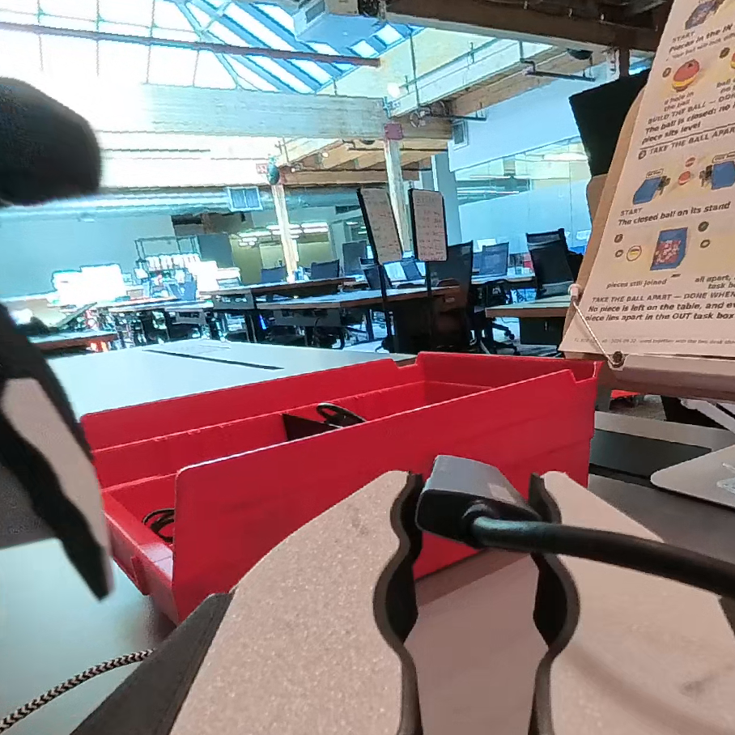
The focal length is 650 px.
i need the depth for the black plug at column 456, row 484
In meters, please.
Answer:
0.119
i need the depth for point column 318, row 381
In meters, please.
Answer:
0.553
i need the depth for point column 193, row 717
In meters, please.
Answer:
0.072
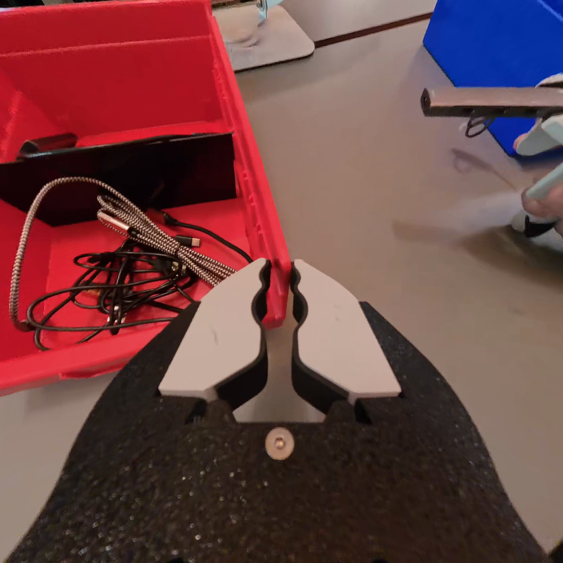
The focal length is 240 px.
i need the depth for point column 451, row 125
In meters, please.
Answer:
0.317
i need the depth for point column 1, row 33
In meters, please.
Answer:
0.201
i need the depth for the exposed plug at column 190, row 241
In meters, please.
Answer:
0.221
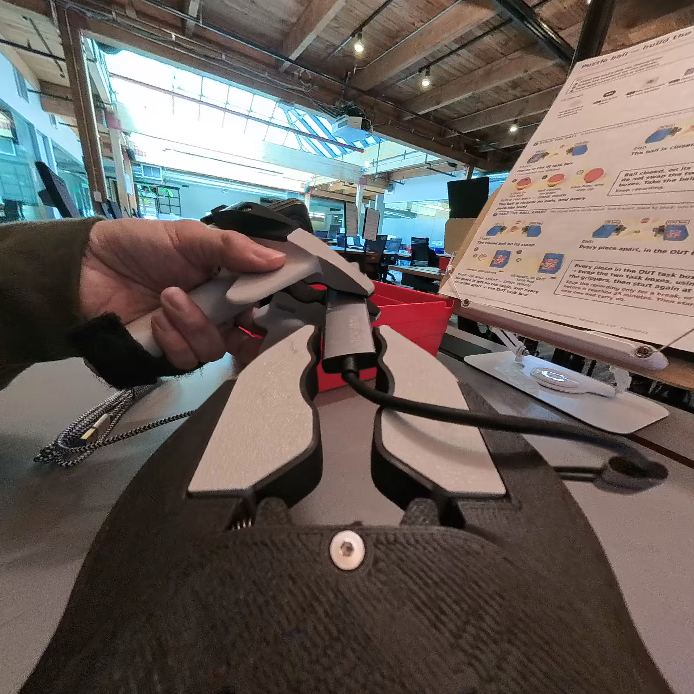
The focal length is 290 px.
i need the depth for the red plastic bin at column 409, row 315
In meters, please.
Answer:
0.377
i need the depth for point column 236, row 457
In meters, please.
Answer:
0.069
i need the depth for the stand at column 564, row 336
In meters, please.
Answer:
0.314
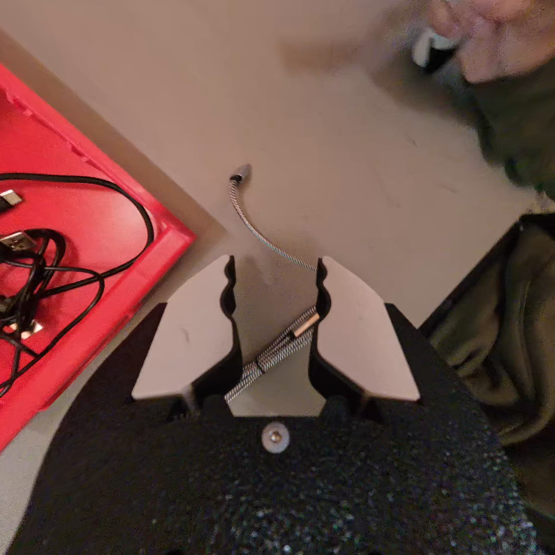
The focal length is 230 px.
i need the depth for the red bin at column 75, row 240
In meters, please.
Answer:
0.167
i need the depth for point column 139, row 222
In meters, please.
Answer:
0.177
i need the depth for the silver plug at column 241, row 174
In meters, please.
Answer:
0.175
